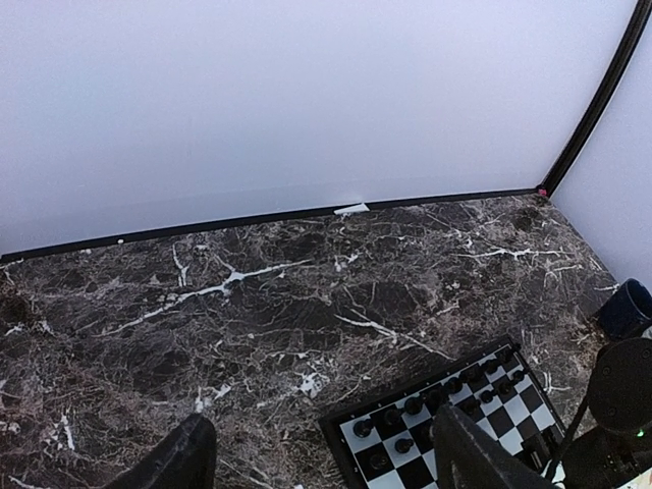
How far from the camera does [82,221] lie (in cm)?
41.2

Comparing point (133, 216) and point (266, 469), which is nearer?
point (266, 469)

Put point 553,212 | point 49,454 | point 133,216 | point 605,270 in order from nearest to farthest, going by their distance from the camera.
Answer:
point 49,454, point 133,216, point 605,270, point 553,212

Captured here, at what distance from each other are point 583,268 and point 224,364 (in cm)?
68.5

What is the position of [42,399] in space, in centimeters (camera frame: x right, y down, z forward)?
(-29.5, 16.5, 26.9)

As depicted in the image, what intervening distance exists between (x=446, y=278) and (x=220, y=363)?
0.333 m

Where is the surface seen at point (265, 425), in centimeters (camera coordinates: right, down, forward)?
(-5.2, 17.8, 31.4)

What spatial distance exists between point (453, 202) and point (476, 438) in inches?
23.86

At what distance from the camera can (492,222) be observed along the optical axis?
0.605 m

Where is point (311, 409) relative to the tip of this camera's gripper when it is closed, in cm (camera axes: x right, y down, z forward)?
(-0.9, 11.4, 24.1)

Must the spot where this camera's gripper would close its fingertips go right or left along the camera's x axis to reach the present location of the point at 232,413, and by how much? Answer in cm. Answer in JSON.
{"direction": "left", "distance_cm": 8.7}

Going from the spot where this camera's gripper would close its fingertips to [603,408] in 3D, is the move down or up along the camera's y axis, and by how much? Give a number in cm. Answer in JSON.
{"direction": "down", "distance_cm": 3.7}

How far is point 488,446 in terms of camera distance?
0.068m

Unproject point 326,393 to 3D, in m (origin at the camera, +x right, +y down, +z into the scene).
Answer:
(0.010, 0.156, 0.348)

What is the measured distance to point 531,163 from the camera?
0.696 m

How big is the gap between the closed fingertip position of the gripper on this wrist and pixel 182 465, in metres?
0.043

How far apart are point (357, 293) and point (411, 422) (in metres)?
0.178

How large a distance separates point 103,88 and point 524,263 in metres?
0.676

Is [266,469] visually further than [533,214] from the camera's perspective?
No

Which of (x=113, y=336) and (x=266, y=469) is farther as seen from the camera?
(x=113, y=336)

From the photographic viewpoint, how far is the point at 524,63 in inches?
18.45

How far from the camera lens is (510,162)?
663 millimetres

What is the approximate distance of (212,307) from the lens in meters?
0.395

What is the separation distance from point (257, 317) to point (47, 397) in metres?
0.265

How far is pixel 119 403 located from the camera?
29.4cm

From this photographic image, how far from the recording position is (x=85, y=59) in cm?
27.1

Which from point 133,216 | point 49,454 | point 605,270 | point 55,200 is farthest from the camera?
point 605,270
